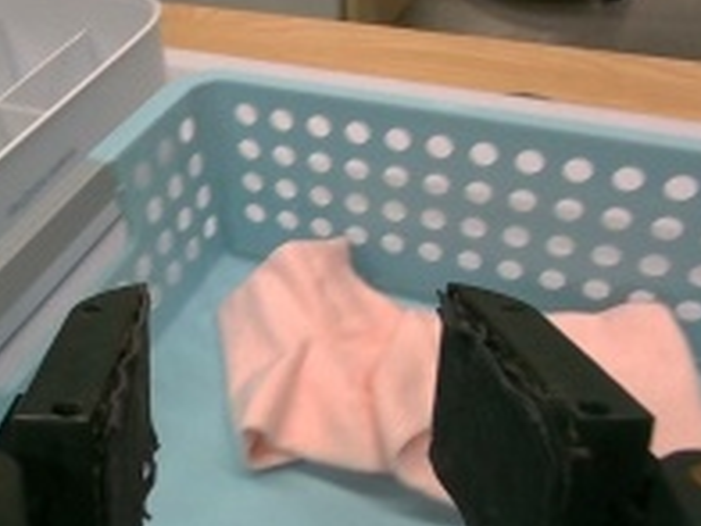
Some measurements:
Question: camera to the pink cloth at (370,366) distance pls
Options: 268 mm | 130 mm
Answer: 268 mm

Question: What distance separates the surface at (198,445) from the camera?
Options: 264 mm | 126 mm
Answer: 264 mm

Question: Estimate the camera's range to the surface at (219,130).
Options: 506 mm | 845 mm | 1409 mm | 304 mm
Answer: 304 mm

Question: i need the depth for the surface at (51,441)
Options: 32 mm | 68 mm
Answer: 68 mm

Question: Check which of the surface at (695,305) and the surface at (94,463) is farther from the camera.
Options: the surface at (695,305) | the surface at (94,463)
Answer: the surface at (695,305)

